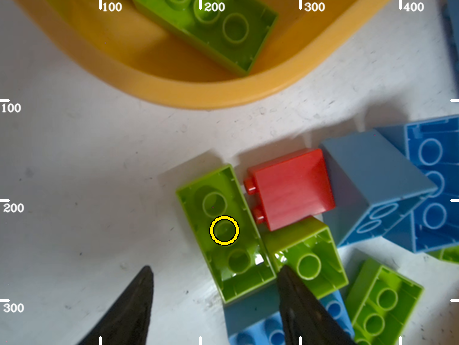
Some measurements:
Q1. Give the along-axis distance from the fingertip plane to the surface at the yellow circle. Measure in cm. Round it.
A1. 2cm

